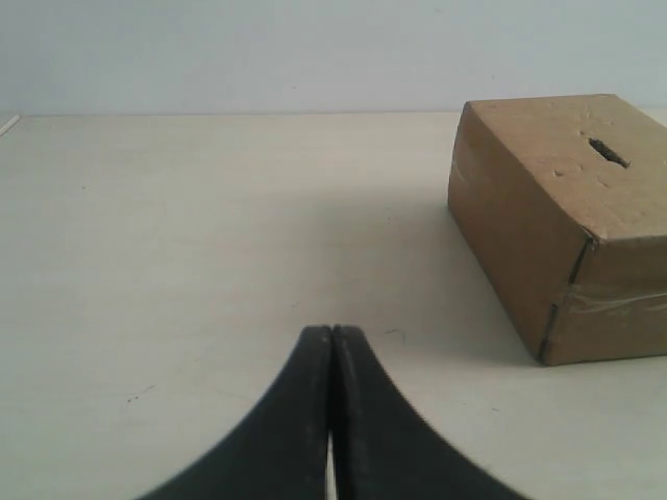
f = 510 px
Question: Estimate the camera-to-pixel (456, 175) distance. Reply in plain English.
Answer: I'd estimate 17.7 inches.

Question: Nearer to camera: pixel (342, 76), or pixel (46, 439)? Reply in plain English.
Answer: Pixel (46, 439) sits closer.

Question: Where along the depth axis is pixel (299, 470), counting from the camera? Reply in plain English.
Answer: Around 2.5 inches.

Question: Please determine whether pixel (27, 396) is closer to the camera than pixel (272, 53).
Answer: Yes.

